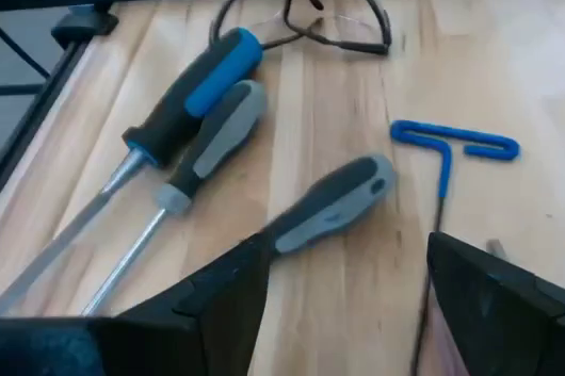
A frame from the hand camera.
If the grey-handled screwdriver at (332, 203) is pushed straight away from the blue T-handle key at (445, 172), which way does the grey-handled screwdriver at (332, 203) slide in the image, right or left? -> Left
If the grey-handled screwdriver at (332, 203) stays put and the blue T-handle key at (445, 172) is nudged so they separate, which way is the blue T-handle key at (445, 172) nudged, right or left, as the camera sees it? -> Right
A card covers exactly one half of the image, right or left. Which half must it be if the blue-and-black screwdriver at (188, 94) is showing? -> Right
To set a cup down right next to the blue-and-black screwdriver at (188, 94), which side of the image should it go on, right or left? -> Left
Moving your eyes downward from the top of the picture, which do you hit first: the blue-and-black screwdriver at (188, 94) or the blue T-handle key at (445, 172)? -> The blue-and-black screwdriver
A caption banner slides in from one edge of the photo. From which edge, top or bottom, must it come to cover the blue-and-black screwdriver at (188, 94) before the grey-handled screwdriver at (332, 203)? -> Top
